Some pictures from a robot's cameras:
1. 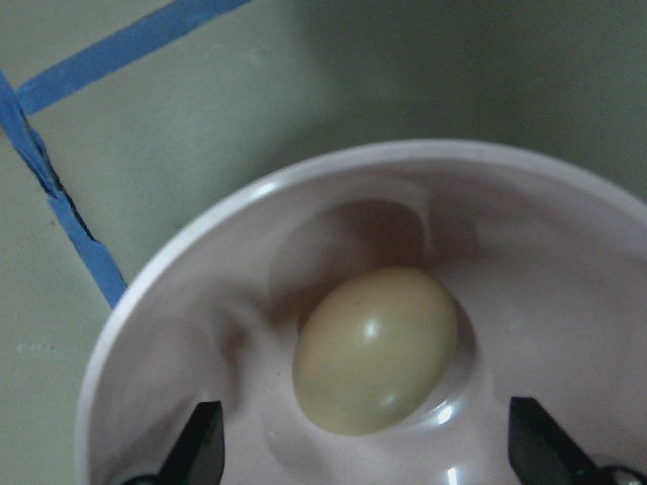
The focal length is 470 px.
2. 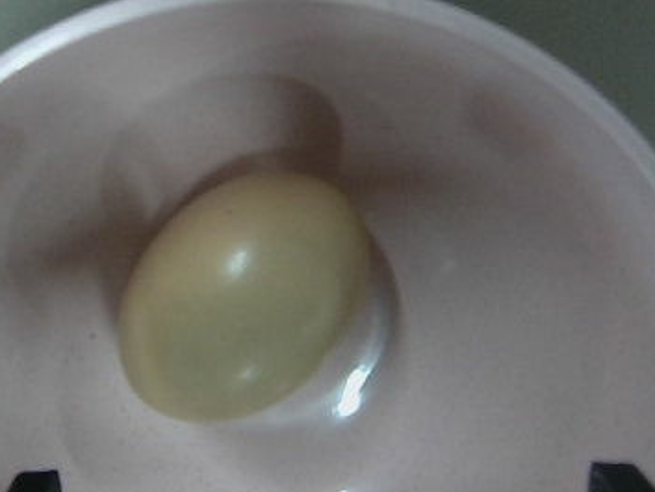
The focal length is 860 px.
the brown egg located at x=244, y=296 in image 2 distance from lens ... 16.4 centimetres
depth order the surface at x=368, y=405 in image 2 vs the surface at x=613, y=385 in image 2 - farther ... The surface at x=368, y=405 in image 2
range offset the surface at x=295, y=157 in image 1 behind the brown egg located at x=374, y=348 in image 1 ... 2.5 centimetres
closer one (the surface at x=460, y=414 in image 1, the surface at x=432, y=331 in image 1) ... The surface at x=432, y=331 in image 1
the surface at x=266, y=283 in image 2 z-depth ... 16.4 centimetres
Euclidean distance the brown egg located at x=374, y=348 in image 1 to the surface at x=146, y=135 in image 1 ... 10.0 centimetres
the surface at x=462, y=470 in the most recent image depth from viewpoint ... 19.0 centimetres
